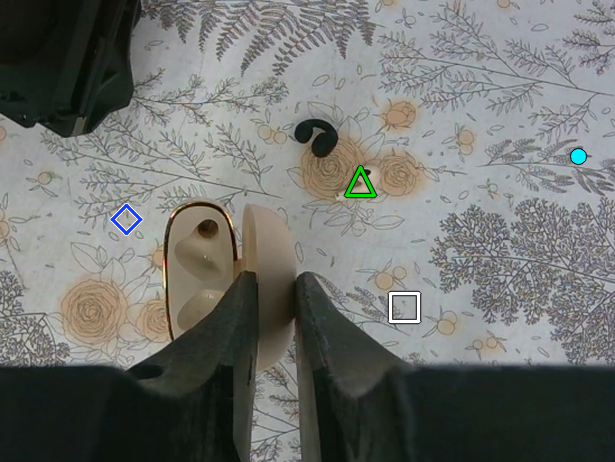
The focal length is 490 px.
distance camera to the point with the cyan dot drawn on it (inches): 13
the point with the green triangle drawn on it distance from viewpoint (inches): 12
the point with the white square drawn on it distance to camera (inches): 12
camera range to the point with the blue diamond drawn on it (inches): 12
